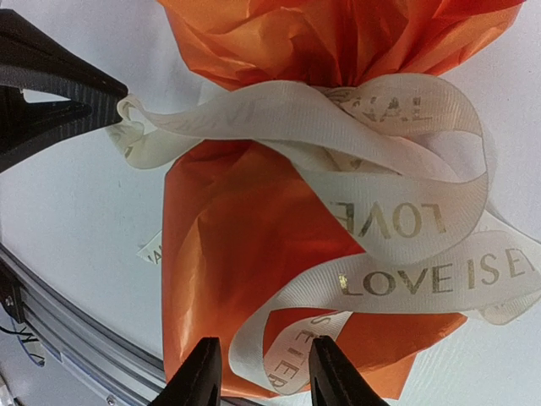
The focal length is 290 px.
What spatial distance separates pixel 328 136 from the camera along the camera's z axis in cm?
7.2

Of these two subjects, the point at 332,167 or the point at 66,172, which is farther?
the point at 66,172

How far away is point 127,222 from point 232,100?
151mm

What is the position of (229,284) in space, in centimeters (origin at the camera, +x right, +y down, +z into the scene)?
(-1.2, 2.8, 9.7)

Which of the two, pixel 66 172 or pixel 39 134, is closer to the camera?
pixel 39 134

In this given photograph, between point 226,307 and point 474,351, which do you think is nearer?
point 226,307

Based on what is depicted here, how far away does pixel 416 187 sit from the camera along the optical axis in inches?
2.70

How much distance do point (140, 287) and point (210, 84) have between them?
15.5 centimetres

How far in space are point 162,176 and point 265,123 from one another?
0.123 m

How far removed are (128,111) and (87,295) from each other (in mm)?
204

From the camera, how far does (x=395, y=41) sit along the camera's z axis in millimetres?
77

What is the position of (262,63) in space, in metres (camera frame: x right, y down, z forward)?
(-0.001, -0.048, 0.092)

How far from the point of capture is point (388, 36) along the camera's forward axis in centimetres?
7.7

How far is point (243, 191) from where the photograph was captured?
8.9 cm

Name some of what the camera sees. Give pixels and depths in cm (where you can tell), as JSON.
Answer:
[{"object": "small printed slip", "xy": [152, 249], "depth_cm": 19.4}, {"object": "ribbon", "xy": [371, 143], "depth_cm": 7.2}, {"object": "paper", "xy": [237, 220]}]

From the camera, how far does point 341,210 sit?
70mm

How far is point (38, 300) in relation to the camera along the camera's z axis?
0.842ft

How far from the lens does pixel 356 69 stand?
3.40 inches
